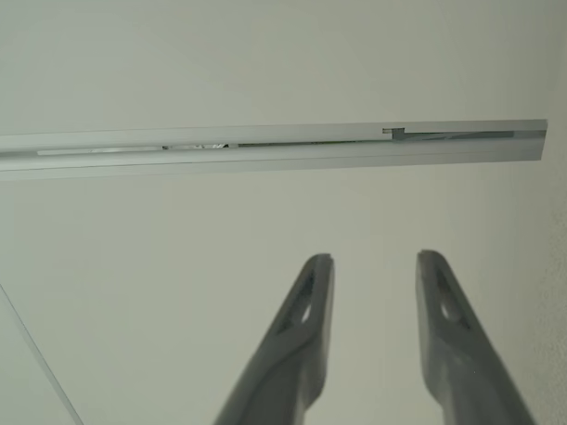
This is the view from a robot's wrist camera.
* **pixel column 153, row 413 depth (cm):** 108.7
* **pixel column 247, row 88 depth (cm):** 70.9
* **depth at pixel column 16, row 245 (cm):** 90.8
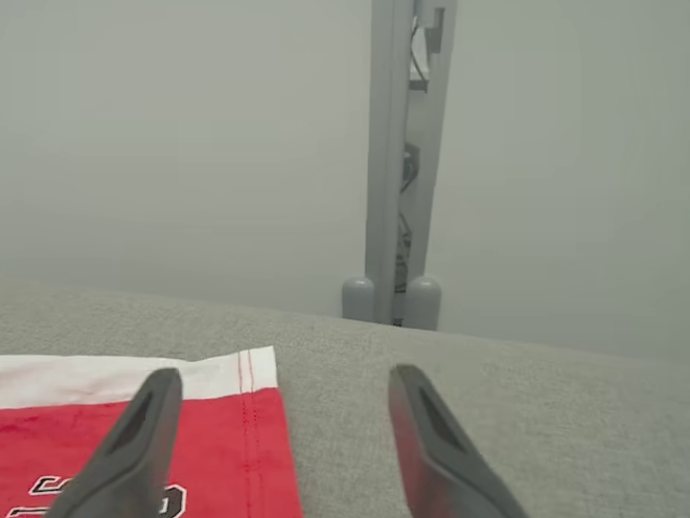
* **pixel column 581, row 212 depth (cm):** 53.6
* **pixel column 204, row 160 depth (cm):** 57.2
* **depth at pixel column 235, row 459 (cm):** 18.0
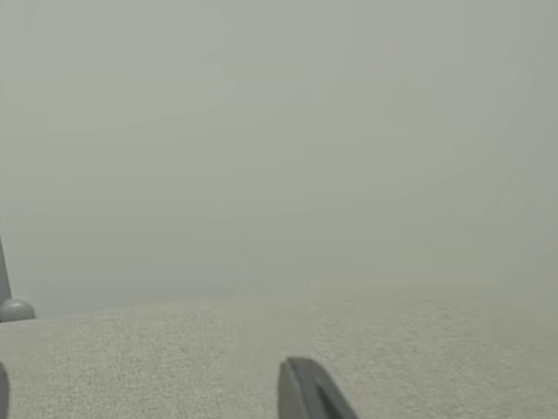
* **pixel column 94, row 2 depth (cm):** 65.4
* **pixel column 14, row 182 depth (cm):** 68.2
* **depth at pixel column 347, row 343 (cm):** 40.7
